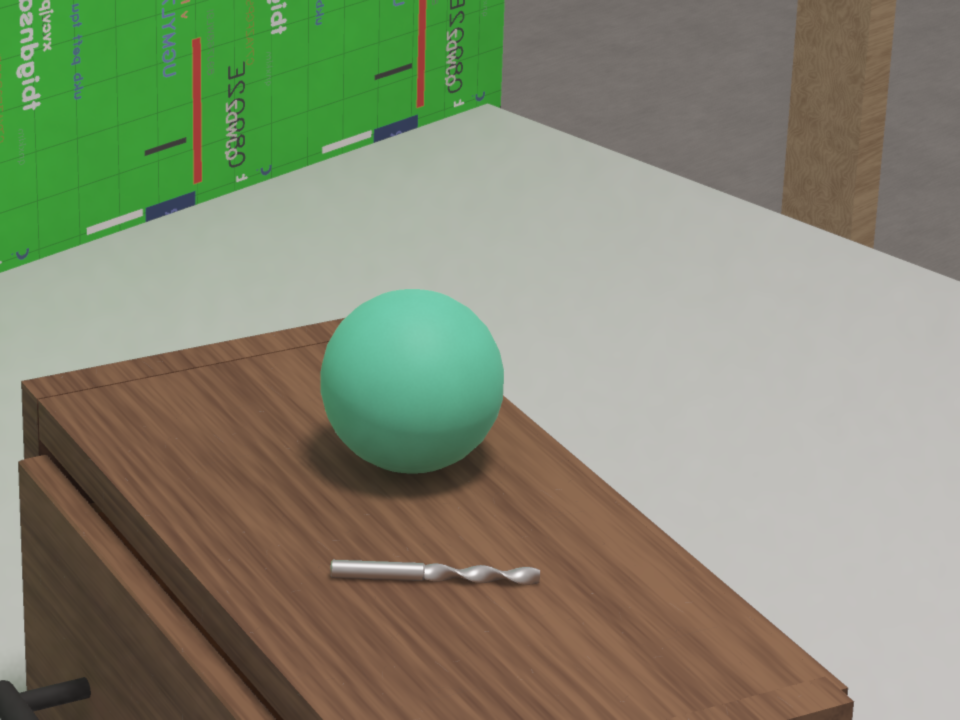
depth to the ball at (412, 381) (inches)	43.7
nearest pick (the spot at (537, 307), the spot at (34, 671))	spot at (34, 671)
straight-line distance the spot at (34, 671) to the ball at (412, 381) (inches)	8.6
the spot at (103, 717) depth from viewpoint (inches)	45.5
